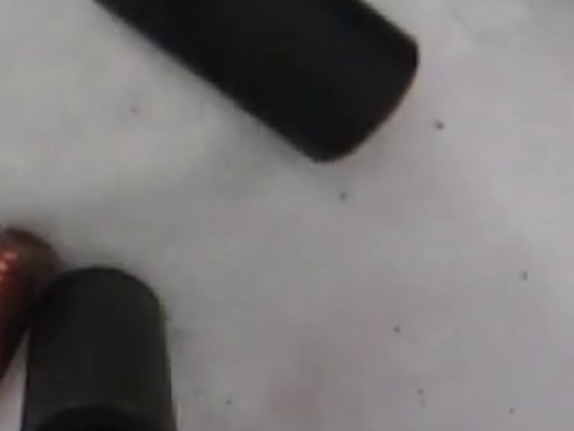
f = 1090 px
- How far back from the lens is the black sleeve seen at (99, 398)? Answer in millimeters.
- 113 mm
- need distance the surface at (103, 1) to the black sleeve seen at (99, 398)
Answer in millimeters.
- 43 mm
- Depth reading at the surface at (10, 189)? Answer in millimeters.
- 134 mm
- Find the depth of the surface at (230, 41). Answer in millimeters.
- 117 mm
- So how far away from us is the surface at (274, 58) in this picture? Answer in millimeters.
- 117 mm
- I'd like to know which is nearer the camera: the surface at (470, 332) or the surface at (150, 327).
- the surface at (150, 327)
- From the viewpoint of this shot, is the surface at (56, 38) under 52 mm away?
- nope
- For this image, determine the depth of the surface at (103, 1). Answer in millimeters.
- 119 mm
